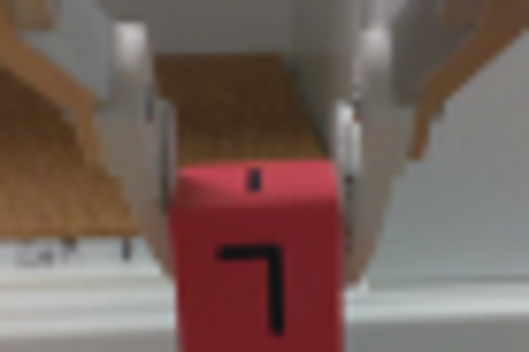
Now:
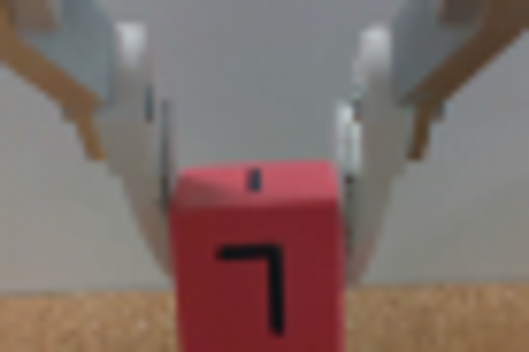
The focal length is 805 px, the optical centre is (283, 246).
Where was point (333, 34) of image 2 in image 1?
out of view
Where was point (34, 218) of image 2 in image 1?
out of view
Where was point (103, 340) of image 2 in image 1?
out of view
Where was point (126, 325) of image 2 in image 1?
out of view
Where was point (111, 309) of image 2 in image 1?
out of view
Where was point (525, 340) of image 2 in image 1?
out of view
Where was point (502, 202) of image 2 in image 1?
out of view
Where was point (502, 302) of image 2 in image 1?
out of view
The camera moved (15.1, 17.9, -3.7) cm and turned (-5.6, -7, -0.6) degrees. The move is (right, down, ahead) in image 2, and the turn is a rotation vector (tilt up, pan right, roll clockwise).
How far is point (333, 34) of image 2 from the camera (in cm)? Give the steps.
Same point in image 1: out of view, so can't triangulate
Depth by eye ≈ 34.7 cm
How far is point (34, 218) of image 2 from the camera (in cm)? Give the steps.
Same point in image 1: out of view, so can't triangulate
Depth by eye ≈ 39.4 cm
